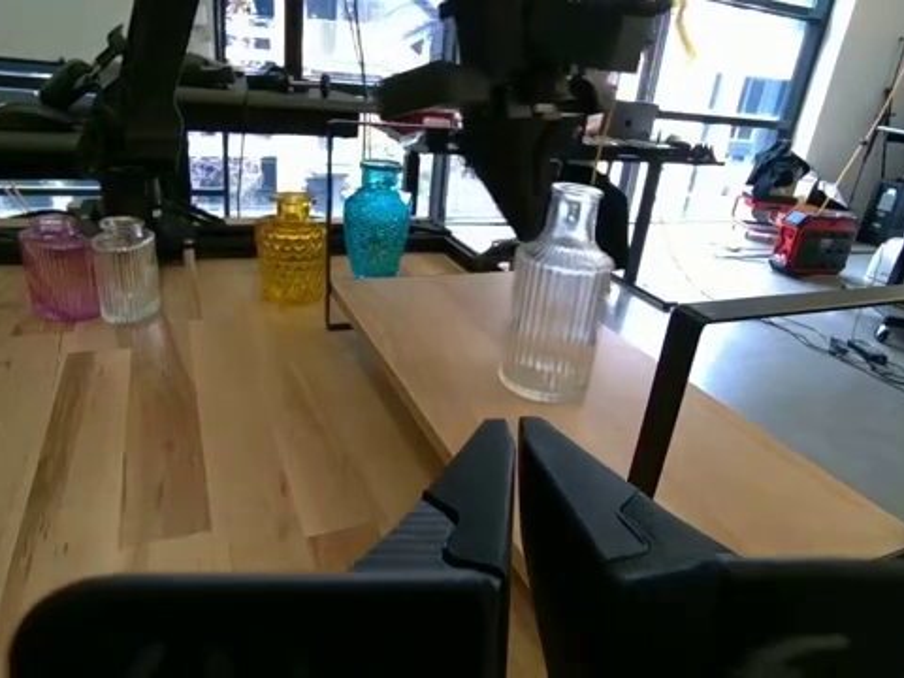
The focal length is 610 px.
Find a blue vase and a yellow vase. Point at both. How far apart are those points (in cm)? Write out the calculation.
Blue vase: pixel (375, 208), depth ~ 63.5 cm
Yellow vase: pixel (290, 238), depth ~ 58.9 cm
Offset across the image ~ 8.5 cm
Depth offset = 63.5 - 58.9 = 4.6 cm
Distance = sqrt(offset across the image**2 + depth offset**2) = sqrt(8.5**2 + 4.6**2) = 9.7 cm
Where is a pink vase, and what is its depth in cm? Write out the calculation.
Position in the image: (57, 251)
Edge pixels: (51, 216), (66, 320)
Apparent span = sqrt((66 - 51)**2 + (320 - 216)**2) = 105 px
Real span ~ 8.8 cm
Distance = focal length * real span / apparent span = 610 * 8.8 / 105 = 51.1 cm
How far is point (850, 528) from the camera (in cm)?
29.7
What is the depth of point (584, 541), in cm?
6.4
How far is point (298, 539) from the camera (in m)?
0.317
